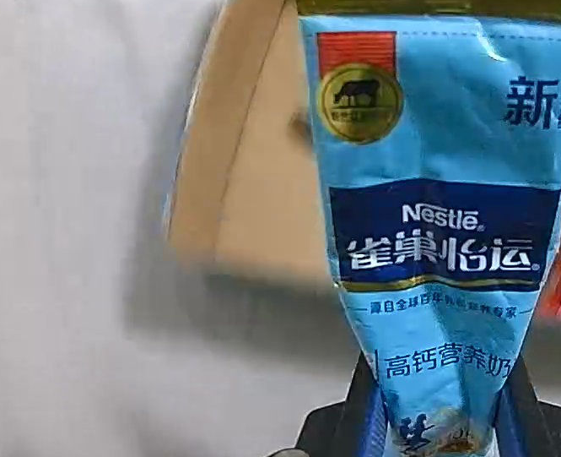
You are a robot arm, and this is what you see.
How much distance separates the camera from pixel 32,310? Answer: 0.343 m.
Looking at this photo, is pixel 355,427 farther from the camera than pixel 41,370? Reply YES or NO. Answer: NO.
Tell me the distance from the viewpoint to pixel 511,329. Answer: 0.080 m.
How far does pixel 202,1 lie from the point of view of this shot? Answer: 0.414 m.
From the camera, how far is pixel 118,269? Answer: 0.351 m.
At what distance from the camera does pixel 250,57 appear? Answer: 0.342 m.
